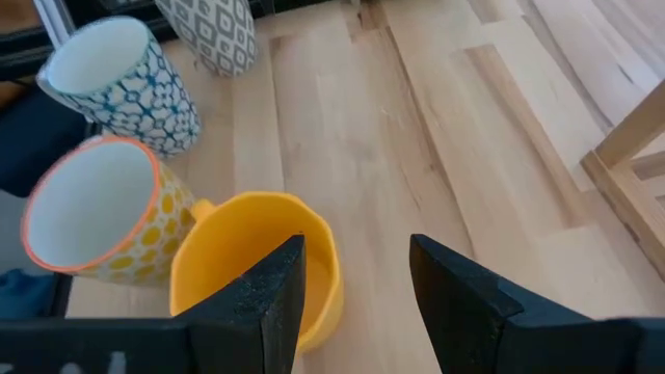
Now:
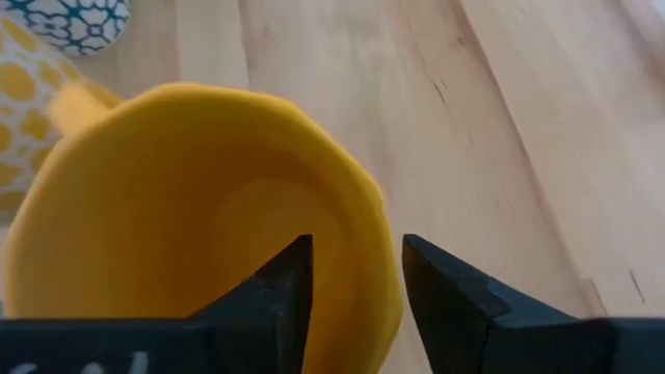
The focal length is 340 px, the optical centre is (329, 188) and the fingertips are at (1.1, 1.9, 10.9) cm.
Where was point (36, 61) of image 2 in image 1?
[174, 188]
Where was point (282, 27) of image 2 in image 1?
[309, 145]
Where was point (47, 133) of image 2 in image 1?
[174, 230]
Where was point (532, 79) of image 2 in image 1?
[480, 199]
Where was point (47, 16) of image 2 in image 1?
[153, 138]
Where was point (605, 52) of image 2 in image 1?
[527, 182]
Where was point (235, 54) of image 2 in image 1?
[275, 164]
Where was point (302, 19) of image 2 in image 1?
[323, 141]
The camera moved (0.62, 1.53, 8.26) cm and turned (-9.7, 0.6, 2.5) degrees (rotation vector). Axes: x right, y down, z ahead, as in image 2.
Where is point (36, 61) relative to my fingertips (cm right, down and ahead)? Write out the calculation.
Same point in image 1: (174, 188)
Lens distortion: small
Corrected for the turn = (174, 188) rotated by (9.7, -0.6, -2.5) degrees = (167, 137)
Parallax in x = 167 − 36 = 131 px
Pixels from centre = 167 − 329 = -162 px
Depth = (focal length × move right − pixels from centre × move ahead) ÷ parallax = (340 × 0.62 − (-162) × 8.26) ÷ 131 = (210.8 − (-1338.12)) ÷ 131 = 1548.92 ÷ 131 = 11.8 cm
Right of the camera ≈ -10.3 cm
Down from the camera ≈ -4.5 cm
From the fingertips = (right, down, depth) − fingertips = (-10.3, -4.5, 11.8) − (1.1, 1.9, 10.9) = (-11.4, -6.4, 0.9) cm
Between the fingers? no
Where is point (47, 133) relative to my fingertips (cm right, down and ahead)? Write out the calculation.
Same point in image 1: (174, 230)
Lens distortion: small
Corrected for the turn = (174, 230) rotated by (9.7, -0.6, -2.5) degrees = (172, 179)
Parallax in x = 172 − 47 = 125 px
Pixels from centre = 172 − 329 = -157 px
Depth = (focal length × move right − pixels from centre × move ahead) ÷ parallax = (340 × 0.62 − (-157) × 8.26) ÷ 125 = (210.8 − (-1296.82)) ÷ 125 = 1507.62 ÷ 125 = 12.1 cm
Right of the camera ≈ -10.2 cm
Down from the camera ≈ -2.0 cm
From the fingertips = (right, down, depth) − fingertips = (-10.2, -2.0, 12.1) − (1.1, 1.9, 10.9) = (-11.3, -3.9, 1.2) cm
Between the fingers? no
